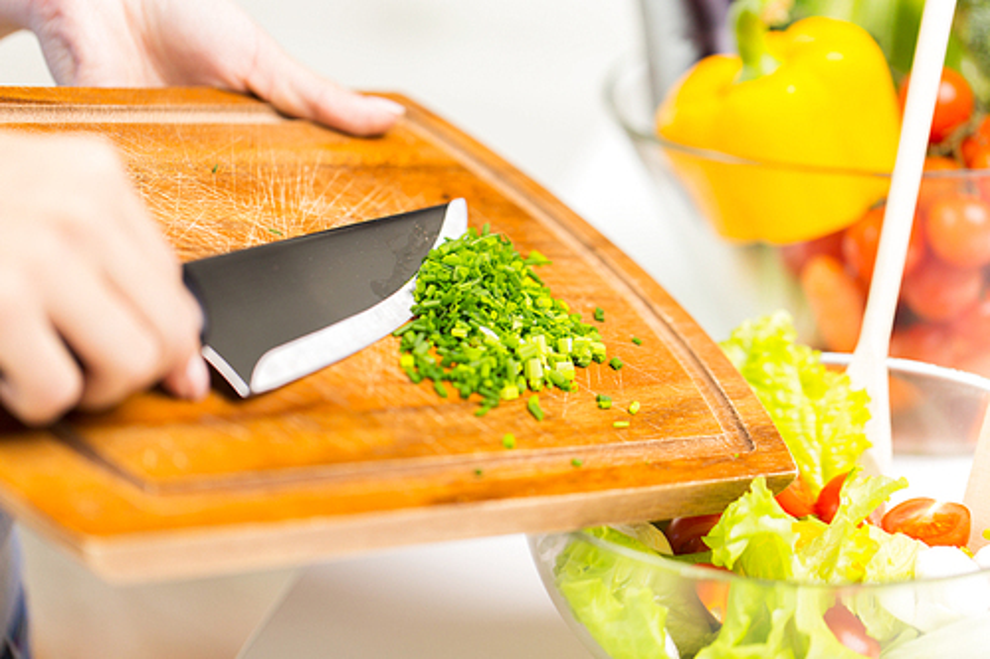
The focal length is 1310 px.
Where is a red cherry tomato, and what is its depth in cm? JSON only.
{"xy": [929, 521], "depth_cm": 49.1}
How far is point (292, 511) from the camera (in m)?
0.402
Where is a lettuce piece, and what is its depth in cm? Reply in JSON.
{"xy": [802, 396], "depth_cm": 55.4}
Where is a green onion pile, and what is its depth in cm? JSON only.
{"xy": [492, 325], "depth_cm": 50.6}
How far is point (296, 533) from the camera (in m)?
0.396
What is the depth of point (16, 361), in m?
0.386
